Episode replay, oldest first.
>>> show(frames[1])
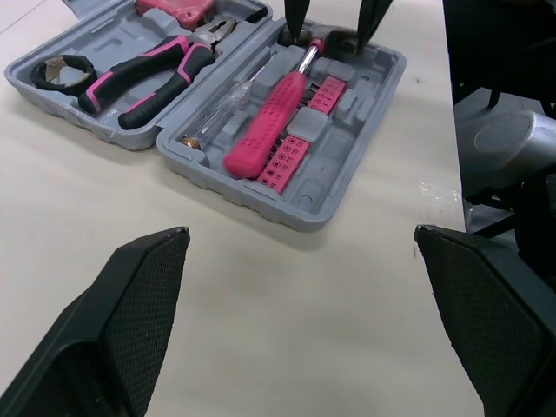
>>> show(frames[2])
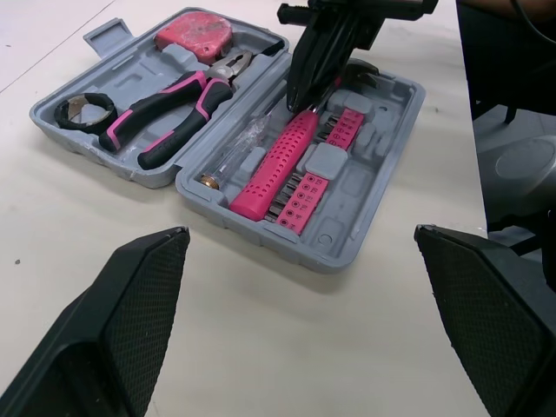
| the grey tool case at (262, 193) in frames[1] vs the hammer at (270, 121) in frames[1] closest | The grey tool case. |
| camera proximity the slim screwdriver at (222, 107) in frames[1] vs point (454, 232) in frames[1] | Point (454, 232) in frames[1]. |
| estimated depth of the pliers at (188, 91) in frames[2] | 265 mm. |
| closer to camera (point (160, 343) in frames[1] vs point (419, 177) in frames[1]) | Point (160, 343) in frames[1]. |
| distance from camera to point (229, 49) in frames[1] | 275 mm. |
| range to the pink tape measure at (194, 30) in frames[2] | 310 mm. |
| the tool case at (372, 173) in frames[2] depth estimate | 237 mm. |
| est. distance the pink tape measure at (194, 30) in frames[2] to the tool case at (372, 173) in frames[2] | 210 mm. |
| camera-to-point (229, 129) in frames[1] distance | 232 mm. |
